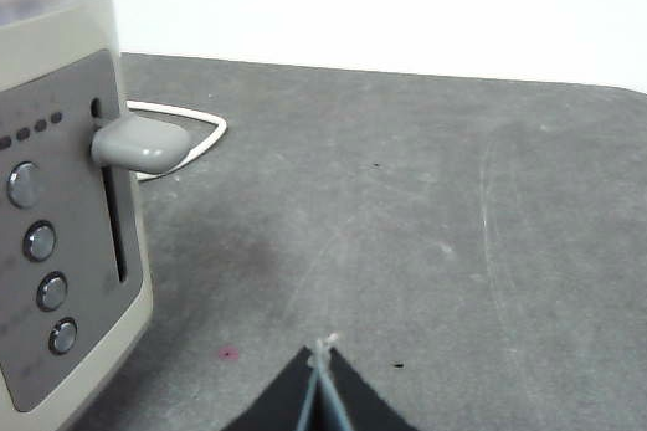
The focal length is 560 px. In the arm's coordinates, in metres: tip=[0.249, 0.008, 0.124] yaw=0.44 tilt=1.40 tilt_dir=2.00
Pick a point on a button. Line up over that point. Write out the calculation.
Button: at (24, 188)
Going straight down, the gripper lands: below the picture
Error right in the picture ≈ -0.093 m
Error up in the picture ≈ 0.056 m
Picture right, in the arm's axes = (cos(yaw), sin(yaw)) = (cos(0.44), sin(0.44)) = (0.905, 0.426)
Picture up, in the arm's axes = (-sin(yaw), cos(yaw)) = (-0.426, 0.905)
Move = error right × picture right + error up × picture up = -0.093 × (0.905, 0.426) + 0.056 × (-0.426, 0.905) = (-0.108, 0.011) m
Goal = tip + move = (0.249, 0.008) + (-0.108, 0.011) = (0.141, 0.019) m
Distance to move = √((-0.108)² + 0.011²) = 0.109 m
Lined up before moving (within 0.02 m)? 0.109 ≥ 0.02, so no
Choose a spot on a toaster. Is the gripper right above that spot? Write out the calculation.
Toaster: at (37, 291)
Going straight down, the gripper lands: below the picture
Error right in the picture ≈ -0.094 m
Error up in the picture ≈ 0.052 m
Picture right, in the arm's axes = (cos(yaw), sin(yaw)) = (cos(0.44), sin(0.44)) = (0.905, 0.426)
Picture up, in the arm's axes = (-sin(yaw), cos(yaw)) = (-0.426, 0.905)
Move = error right × picture right + error up × picture up = -0.094 × (0.905, 0.426) + 0.052 × (-0.426, 0.905) = (-0.107, 0.007) m
Goal = tip + move = (0.249, 0.008) + (-0.107, 0.007) = (0.142, 0.015) m
Distance to move = √((-0.107)² + 0.007²) = 0.107 m
Lined up (within 0.02 m)? 0.107 ≥ 0.02, so no
